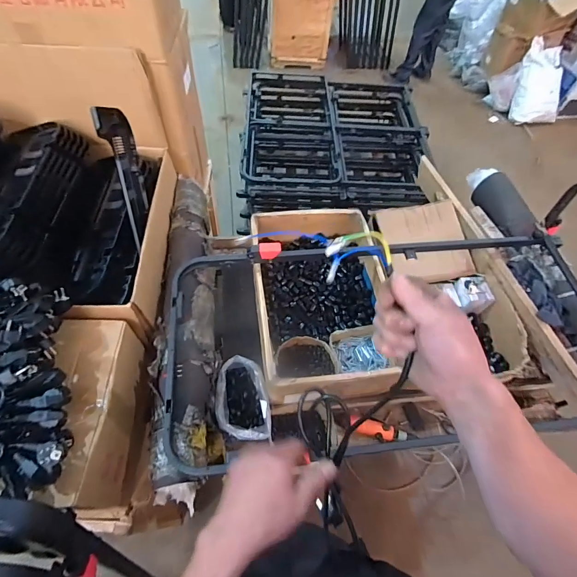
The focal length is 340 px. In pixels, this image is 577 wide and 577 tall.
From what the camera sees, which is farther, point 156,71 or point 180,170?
point 180,170

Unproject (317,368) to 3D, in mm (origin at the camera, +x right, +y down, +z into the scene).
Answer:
(75, 209, 883)

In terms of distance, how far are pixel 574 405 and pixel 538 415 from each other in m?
0.118

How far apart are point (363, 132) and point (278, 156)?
0.533 metres

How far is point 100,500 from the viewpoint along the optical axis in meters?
0.625

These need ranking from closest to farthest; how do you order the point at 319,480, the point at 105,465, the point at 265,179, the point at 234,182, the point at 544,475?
1. the point at 544,475
2. the point at 319,480
3. the point at 105,465
4. the point at 265,179
5. the point at 234,182

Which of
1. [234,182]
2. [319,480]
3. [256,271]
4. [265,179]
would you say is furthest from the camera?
[234,182]

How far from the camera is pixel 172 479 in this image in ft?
2.046

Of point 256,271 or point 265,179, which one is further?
point 265,179

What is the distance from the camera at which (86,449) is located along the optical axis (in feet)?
1.916

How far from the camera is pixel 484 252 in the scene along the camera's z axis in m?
1.009

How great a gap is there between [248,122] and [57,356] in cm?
162.2

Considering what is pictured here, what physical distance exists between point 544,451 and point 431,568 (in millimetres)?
1149

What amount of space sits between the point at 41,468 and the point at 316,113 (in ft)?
7.962

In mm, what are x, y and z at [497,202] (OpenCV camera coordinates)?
(675, -280, 1094)

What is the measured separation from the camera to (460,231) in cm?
106.5

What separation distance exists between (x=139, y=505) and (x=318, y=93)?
7.774ft

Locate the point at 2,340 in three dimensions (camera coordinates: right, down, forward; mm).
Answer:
(-475, 87, 562)

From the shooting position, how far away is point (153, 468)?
2.105 feet

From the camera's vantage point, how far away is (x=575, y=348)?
85.1cm

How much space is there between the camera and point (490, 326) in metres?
0.979

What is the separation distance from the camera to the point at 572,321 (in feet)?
2.861

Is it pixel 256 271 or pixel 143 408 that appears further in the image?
pixel 256 271
